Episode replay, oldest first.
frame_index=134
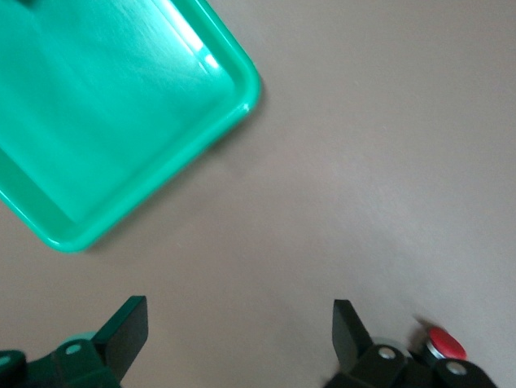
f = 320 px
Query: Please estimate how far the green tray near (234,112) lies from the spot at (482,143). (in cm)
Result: 23.0 centimetres.
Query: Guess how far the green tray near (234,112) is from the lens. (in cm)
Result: 26.0 centimetres.
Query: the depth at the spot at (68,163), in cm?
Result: 30.0 centimetres.
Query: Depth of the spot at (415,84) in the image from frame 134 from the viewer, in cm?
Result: 27.8 centimetres.
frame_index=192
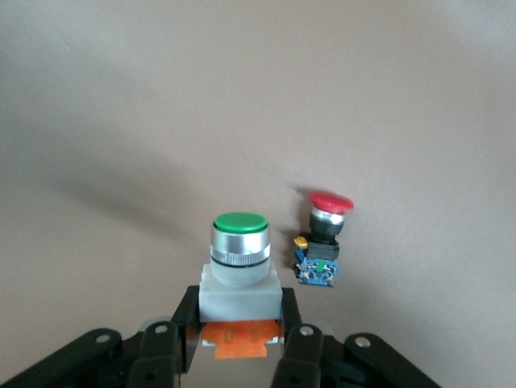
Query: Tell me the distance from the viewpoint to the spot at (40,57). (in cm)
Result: 23.4 centimetres.
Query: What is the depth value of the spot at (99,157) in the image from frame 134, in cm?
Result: 29.8 centimetres.
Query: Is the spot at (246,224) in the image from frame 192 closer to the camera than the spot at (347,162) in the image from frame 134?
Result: Yes.
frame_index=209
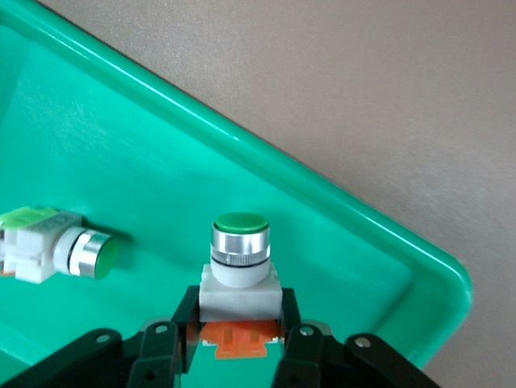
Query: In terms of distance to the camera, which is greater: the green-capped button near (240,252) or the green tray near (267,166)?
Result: The green tray.
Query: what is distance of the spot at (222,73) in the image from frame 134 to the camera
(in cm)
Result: 27.8 centimetres.
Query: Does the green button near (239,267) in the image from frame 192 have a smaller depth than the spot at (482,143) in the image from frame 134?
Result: Yes.
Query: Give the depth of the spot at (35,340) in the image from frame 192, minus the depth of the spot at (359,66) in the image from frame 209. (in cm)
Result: 9.5 centimetres.
